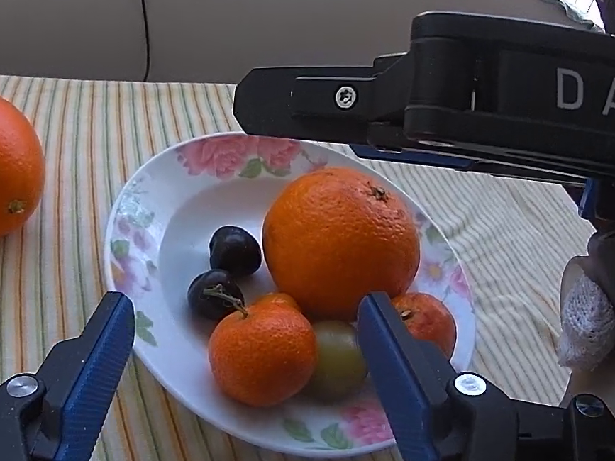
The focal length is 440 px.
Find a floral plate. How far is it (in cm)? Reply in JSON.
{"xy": [197, 186], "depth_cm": 21.9}
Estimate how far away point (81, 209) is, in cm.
21.4
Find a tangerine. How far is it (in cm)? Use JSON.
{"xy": [339, 238], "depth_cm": 16.6}
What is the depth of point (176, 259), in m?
0.190
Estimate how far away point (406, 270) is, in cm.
17.2
